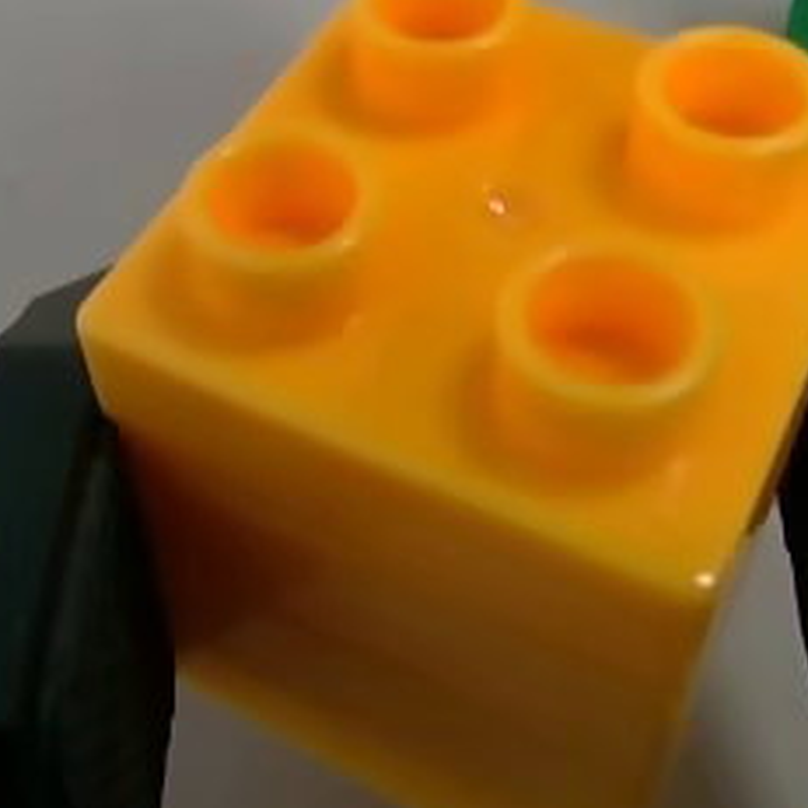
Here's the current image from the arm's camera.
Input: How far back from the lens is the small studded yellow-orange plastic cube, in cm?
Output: 7.0 cm
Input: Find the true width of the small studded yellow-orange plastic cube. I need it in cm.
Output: 3.5 cm
